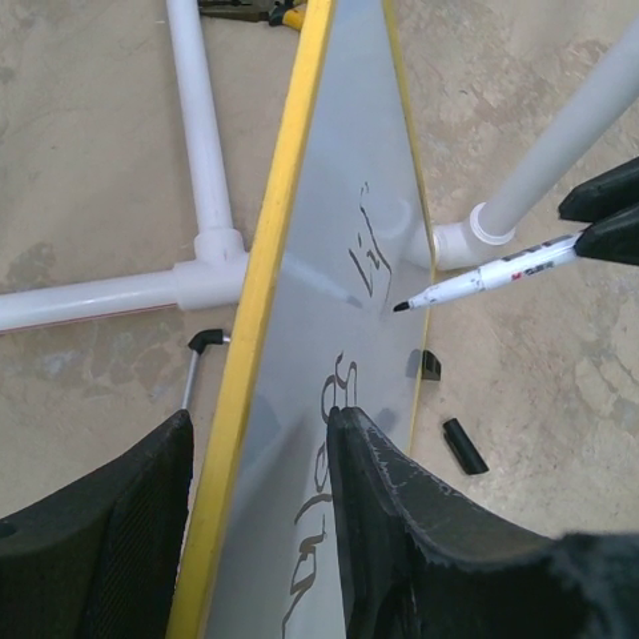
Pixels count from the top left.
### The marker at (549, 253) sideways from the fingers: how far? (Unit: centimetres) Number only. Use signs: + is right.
9.6

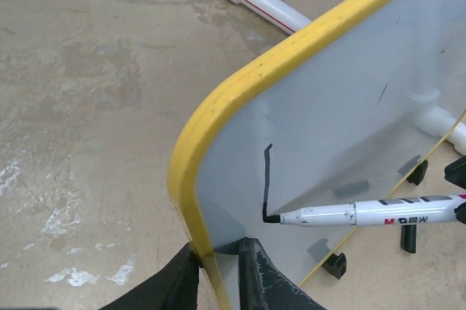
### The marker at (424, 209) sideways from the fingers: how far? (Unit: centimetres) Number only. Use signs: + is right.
7.2

